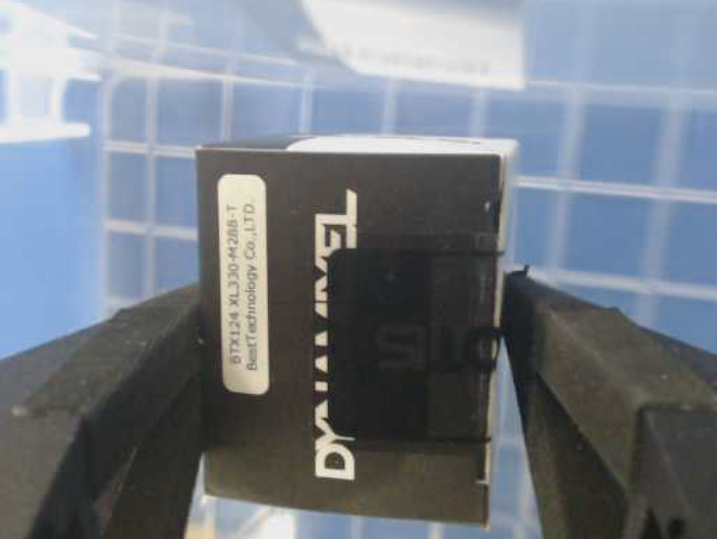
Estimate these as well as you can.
Prompt: Guess how far the small black carton box at (356,341) is from the lens. In centimeters, please. Number only. (Use "unknown" if it's out of view.)
Response: 13.6

Prompt: Length of the straight line joining the point at (389,366) and the point at (561,503) (centimeters)? Number only.
Response: 3.1

